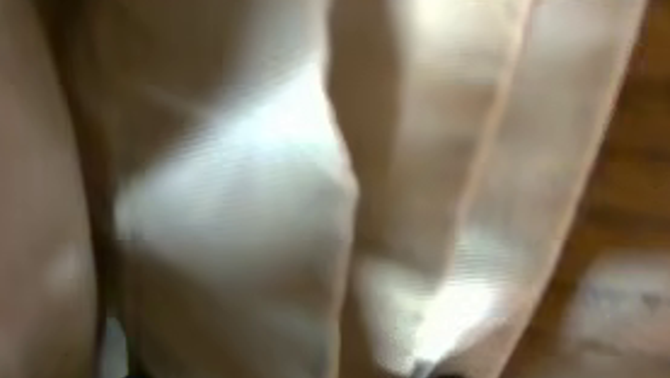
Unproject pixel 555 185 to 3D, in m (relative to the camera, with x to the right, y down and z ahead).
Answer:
(0.021, 0.000, 0.078)

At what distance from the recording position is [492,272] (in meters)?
0.08

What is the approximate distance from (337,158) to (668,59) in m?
0.03

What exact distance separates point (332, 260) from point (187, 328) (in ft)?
0.07

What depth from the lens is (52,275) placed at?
90mm

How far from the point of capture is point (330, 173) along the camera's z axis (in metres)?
0.08

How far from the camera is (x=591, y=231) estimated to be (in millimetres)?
80

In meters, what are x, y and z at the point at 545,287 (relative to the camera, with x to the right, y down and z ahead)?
(0.022, 0.010, 0.085)

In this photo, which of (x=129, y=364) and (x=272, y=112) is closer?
(x=272, y=112)

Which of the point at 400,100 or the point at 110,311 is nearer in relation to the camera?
the point at 400,100

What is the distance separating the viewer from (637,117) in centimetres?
7.3

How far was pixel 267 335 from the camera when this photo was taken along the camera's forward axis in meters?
0.09

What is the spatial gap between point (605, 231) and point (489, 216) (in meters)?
0.01

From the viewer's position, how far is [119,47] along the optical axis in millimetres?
79

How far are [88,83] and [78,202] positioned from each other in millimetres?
15

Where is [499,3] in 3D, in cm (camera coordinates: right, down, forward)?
(1.5, -1.7, 7.0)

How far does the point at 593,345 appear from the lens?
8.7cm

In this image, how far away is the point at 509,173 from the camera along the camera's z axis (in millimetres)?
78

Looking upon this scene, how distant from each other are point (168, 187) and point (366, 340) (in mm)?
28
